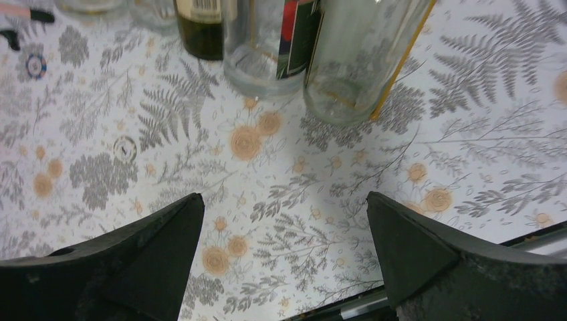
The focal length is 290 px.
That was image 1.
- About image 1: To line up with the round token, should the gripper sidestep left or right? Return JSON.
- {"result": "left"}
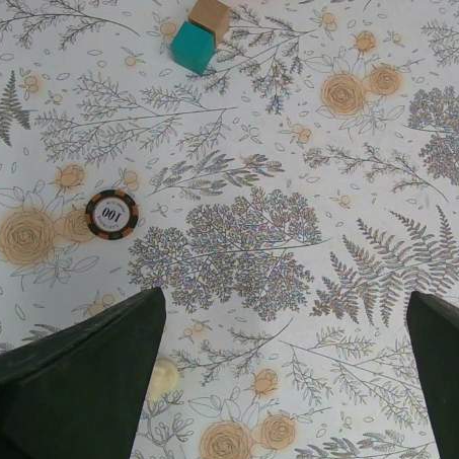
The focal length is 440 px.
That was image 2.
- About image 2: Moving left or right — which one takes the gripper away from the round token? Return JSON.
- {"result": "right"}
